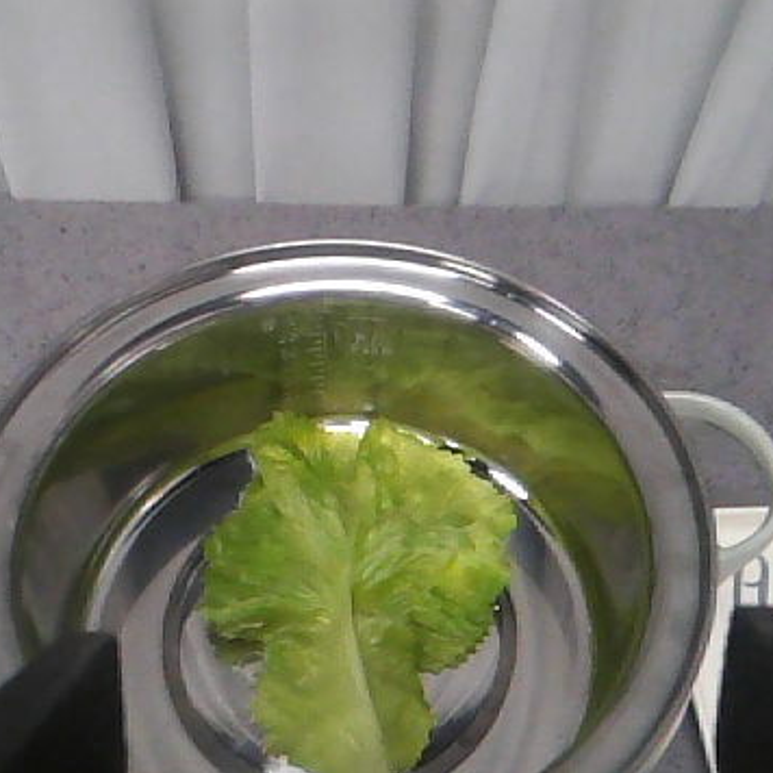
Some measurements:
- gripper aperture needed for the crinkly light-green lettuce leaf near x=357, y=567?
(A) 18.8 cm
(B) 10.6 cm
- B
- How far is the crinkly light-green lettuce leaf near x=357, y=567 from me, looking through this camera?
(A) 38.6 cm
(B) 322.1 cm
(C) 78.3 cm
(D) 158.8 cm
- A
